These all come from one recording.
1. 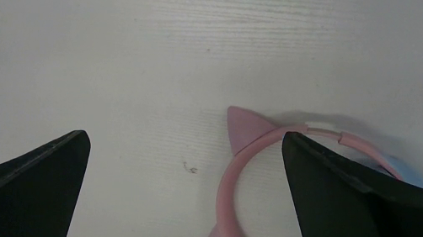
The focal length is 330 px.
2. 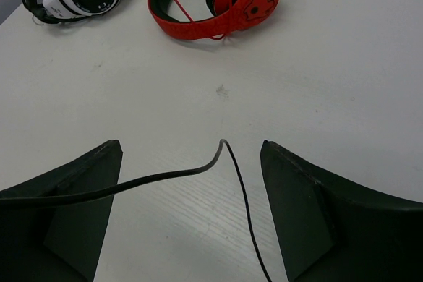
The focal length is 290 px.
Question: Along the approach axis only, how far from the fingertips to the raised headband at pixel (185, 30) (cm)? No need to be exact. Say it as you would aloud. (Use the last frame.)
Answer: Twenty-three centimetres.

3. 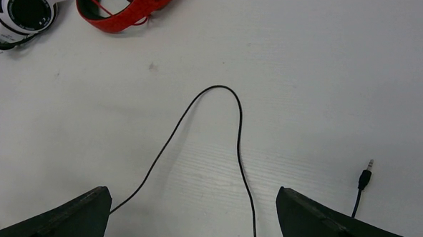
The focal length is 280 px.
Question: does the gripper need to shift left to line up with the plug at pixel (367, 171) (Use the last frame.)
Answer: No.

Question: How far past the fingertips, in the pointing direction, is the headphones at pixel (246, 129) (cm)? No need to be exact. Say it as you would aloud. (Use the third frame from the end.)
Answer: Eleven centimetres.

